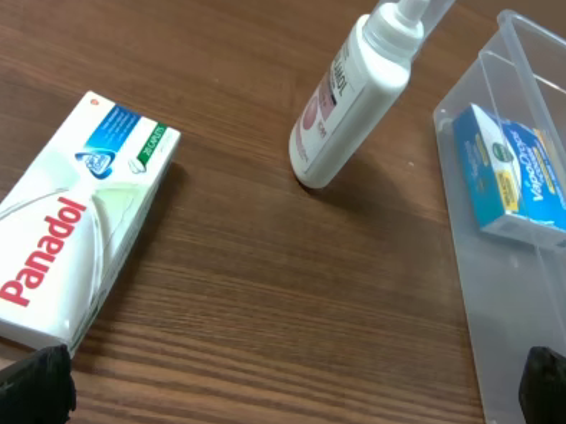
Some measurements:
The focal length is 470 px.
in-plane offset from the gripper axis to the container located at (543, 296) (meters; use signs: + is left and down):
[-0.131, 0.081]
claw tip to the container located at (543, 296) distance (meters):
0.202
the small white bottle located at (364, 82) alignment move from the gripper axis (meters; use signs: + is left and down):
[-0.032, -0.024]
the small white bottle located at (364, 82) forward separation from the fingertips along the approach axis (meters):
0.166
